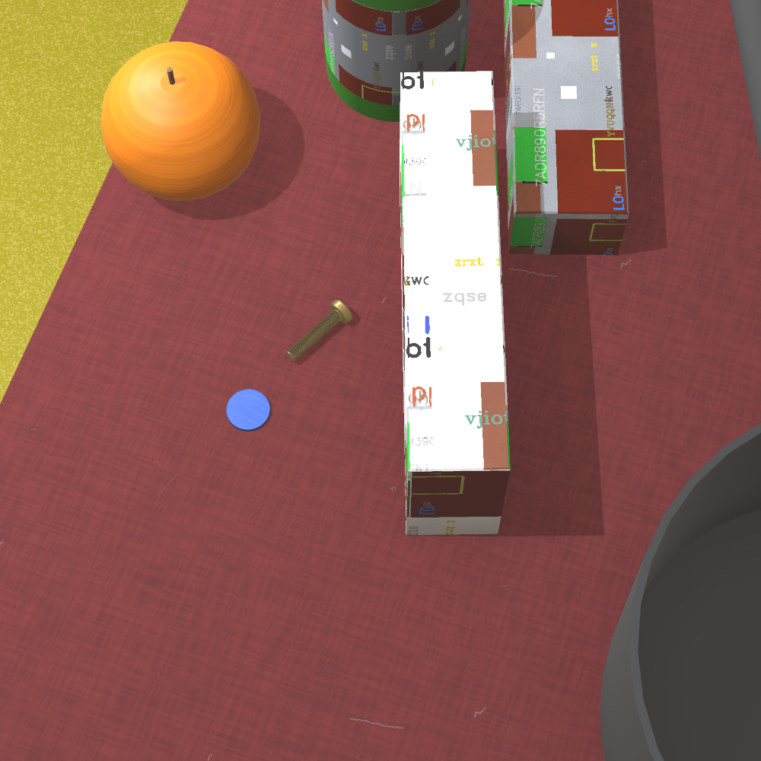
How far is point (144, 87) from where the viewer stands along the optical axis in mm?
732

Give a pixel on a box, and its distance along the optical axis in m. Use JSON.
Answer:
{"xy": [452, 306], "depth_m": 0.670}

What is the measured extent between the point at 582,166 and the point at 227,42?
0.634ft

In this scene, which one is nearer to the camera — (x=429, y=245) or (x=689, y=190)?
(x=429, y=245)

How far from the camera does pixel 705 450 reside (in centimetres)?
73.6

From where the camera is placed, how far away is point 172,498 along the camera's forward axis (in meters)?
0.729

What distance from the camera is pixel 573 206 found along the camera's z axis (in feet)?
2.414

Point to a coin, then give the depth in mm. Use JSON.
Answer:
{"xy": [248, 410], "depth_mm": 742}

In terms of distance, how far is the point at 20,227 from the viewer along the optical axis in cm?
174.7

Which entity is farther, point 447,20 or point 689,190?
point 689,190

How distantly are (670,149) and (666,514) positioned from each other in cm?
24.9

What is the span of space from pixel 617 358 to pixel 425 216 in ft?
0.409

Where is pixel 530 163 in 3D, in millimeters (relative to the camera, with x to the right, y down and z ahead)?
(67, -97, 744)

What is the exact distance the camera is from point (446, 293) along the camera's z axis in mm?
672

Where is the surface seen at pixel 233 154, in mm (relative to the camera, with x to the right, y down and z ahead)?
(-65, -100, 744)

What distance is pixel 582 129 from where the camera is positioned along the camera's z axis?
2.463ft

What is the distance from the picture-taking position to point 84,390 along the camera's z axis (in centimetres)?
74.8

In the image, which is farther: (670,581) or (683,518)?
(670,581)

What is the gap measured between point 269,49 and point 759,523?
1.070 ft
